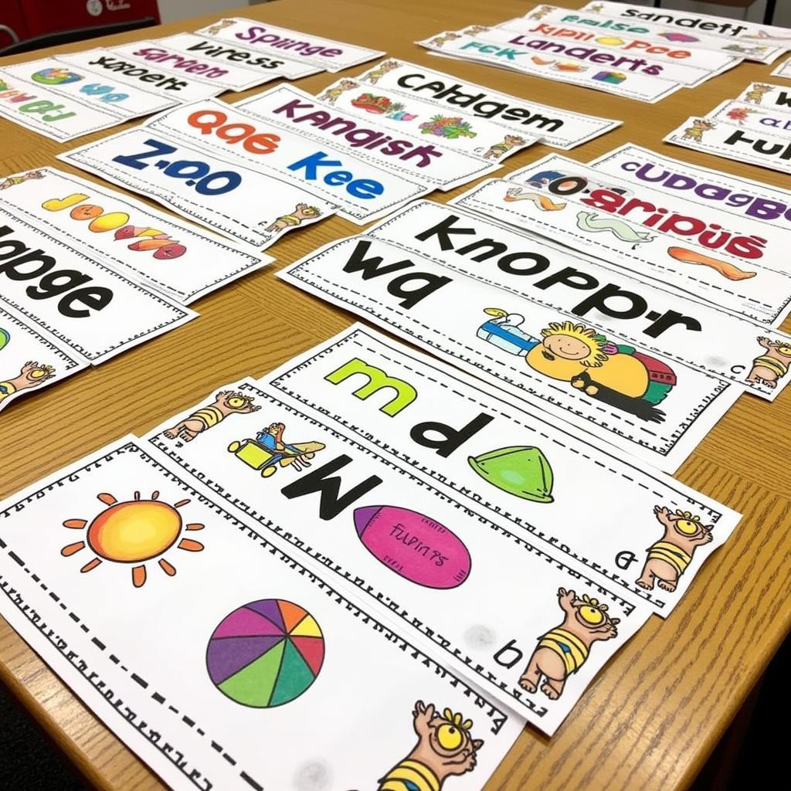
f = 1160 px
Input: How far does the white flashcard at (409, 551) lie from the point of view of this shot?
Output: 537 mm
Input: The surface at (617, 579) is how far from the camera?
Output: 529 mm
Input: Which one is more in the foreground, the surface at (624, 339) or the surface at (116, 598)?
Output: the surface at (116, 598)
Input: Find the depth of the surface at (205, 256).
Output: 756 mm
Input: Using depth, how far is the white flashcard at (409, 551) from the surface at (617, 579)?
Output: 96 mm
Input: how far between the surface at (116, 598) and the surface at (624, 339)
Output: 322 mm
